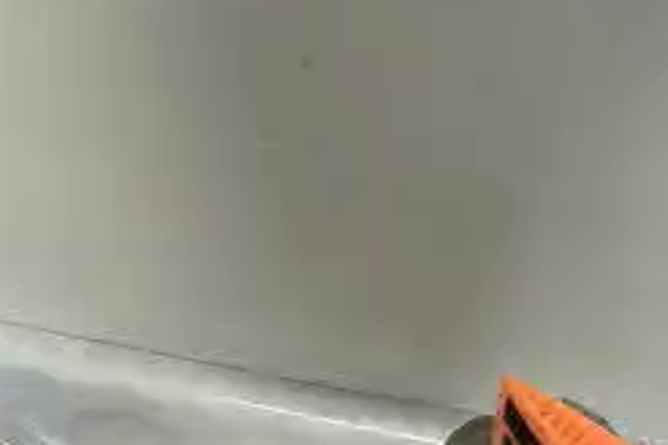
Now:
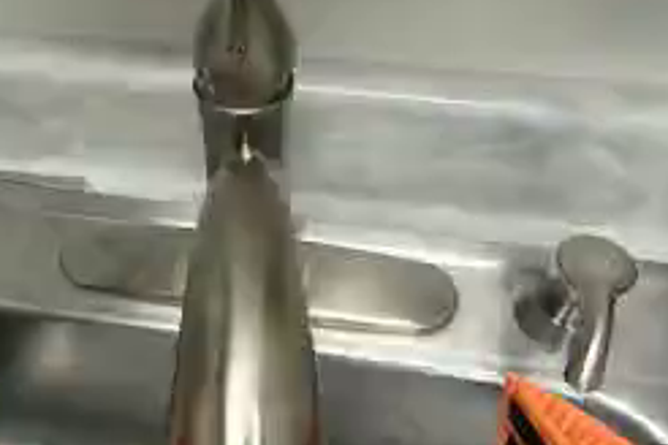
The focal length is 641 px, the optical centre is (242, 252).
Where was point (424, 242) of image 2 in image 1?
out of view
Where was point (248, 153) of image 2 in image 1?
out of view
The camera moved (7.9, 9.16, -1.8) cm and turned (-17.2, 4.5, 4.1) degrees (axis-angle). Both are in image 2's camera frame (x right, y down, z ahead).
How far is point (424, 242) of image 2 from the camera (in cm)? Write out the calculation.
Match in image 1: out of view, so can't triangulate
Depth by eye: about 41.0 cm
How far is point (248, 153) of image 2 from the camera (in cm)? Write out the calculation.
Match in image 1: out of view, so can't triangulate
Depth by eye: about 29.9 cm
